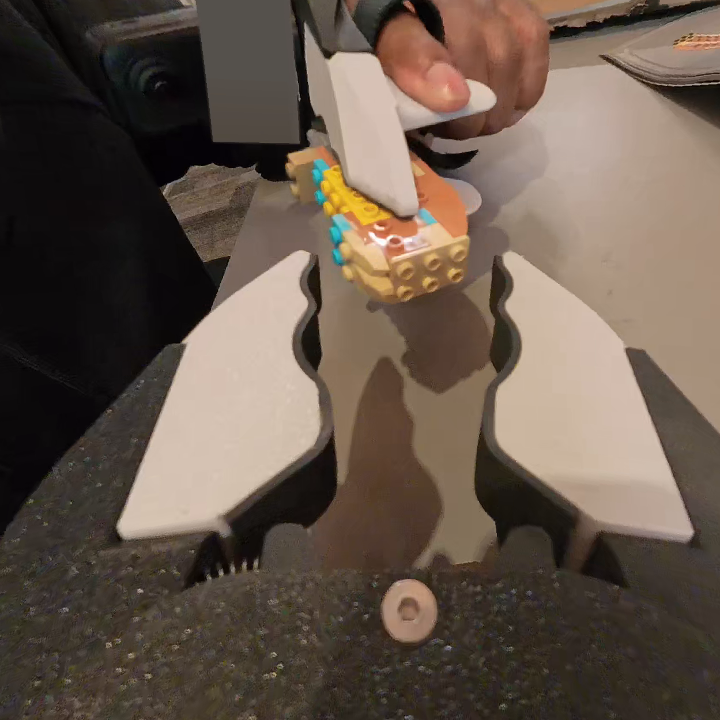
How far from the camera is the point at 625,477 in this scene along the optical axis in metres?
0.067

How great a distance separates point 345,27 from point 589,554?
0.523 feet

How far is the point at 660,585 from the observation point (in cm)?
5.7

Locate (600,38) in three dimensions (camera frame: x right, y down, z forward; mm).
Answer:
(174, -232, 285)

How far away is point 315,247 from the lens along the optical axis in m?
0.291

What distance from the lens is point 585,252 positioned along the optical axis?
0.203 meters

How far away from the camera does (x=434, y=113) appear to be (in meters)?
0.134

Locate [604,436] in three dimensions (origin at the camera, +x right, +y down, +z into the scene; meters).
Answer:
(0.040, 0.012, 0.073)

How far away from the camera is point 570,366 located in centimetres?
8.5

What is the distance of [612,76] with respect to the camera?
0.850 ft

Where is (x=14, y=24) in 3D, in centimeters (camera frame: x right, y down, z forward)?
(-18.8, -18.7, 25.1)

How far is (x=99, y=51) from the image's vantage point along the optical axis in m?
0.180

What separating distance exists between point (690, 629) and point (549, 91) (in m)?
0.321

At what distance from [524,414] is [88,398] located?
0.244 m

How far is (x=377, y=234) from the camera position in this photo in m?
0.123
